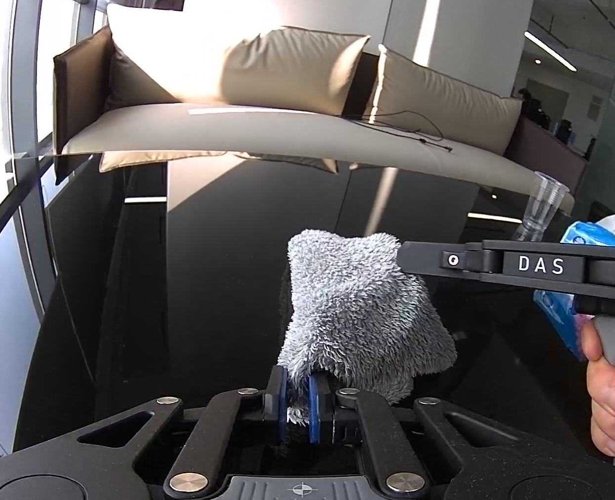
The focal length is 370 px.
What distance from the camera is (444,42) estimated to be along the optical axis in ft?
5.618

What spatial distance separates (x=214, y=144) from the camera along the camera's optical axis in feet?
2.586

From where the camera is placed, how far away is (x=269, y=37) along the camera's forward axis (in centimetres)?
120.8

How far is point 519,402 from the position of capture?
8.57 inches

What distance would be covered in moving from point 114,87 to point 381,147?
3.126 feet

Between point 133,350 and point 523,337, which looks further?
point 523,337

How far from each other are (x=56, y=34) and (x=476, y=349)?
3.322 metres

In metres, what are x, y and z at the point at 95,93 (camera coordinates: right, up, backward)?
(-0.639, 0.497, -0.925)

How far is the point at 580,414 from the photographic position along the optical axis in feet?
0.701

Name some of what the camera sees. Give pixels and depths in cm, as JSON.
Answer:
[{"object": "glossy black table", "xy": [218, 317], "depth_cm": 23.8}]

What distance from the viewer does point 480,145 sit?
178.1cm

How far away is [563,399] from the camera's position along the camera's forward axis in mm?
227

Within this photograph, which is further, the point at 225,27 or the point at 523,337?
the point at 225,27

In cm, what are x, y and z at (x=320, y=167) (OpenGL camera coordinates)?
(2.1, 12.9, -56.5)

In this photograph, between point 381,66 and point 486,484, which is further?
point 381,66

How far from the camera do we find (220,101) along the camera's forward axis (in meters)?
1.226

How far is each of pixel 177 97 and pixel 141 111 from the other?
227 mm

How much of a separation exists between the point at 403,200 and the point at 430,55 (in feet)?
5.460
